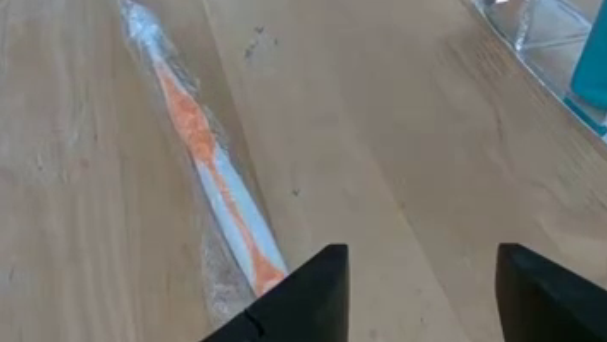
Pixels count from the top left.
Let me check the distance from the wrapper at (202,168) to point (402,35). 13.6 centimetres
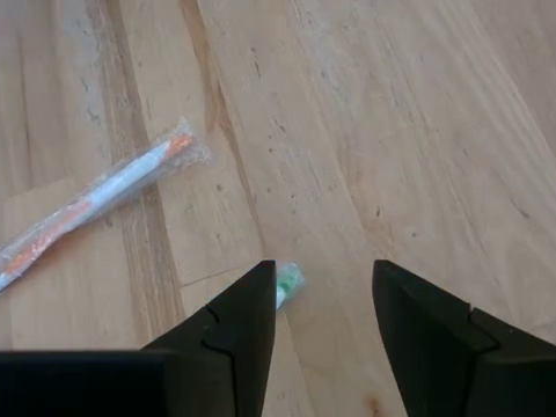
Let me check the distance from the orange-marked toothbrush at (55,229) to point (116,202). 3.7 centimetres
